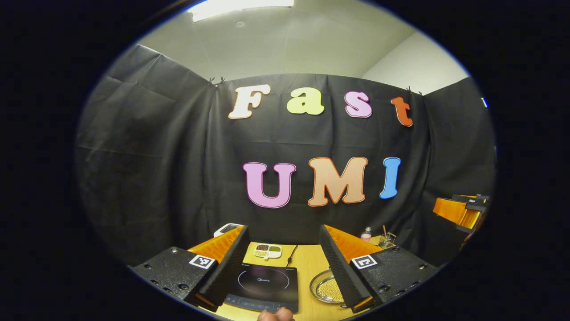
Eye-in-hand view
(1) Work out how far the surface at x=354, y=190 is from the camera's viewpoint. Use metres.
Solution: Around 0.716 metres
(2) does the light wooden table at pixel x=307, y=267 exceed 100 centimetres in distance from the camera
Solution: No
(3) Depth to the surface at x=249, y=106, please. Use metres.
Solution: Around 0.833 metres
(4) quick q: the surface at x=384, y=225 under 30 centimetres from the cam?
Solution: No
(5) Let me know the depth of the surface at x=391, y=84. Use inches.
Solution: Around 27.8 inches
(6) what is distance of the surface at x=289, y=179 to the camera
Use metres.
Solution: Around 0.754 metres
